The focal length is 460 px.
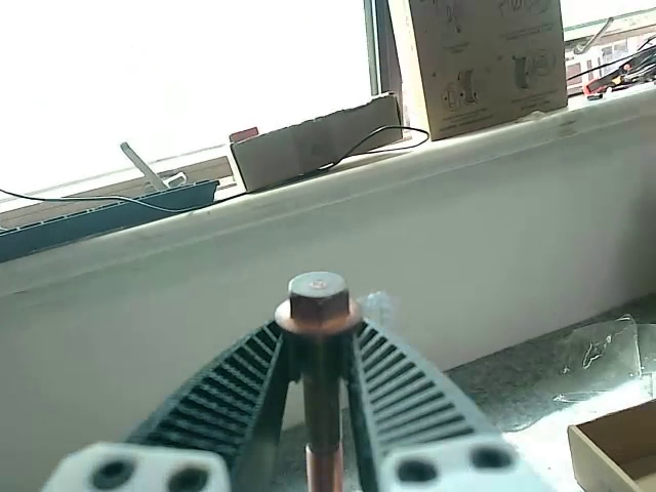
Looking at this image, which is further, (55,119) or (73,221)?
(55,119)

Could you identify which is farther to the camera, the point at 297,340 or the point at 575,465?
the point at 575,465

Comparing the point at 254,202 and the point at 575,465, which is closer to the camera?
the point at 575,465

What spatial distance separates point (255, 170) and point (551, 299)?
0.40 m

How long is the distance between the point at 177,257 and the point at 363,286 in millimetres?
206

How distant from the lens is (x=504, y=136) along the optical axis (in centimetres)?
49.3

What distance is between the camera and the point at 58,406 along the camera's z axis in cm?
47.3

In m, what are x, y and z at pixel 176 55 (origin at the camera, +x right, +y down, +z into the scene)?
(-0.235, -0.294, 0.723)

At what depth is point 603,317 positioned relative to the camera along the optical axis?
60.9cm

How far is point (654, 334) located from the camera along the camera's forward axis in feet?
1.79

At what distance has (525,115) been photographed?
1.784ft

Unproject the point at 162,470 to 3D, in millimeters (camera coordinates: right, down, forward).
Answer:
(-26, 36, 73)

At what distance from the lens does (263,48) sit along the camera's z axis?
0.75 metres

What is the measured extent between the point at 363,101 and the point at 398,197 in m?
0.11

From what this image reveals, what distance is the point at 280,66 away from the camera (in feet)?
2.50

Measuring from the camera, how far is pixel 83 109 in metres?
0.71

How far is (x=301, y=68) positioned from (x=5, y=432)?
638 millimetres
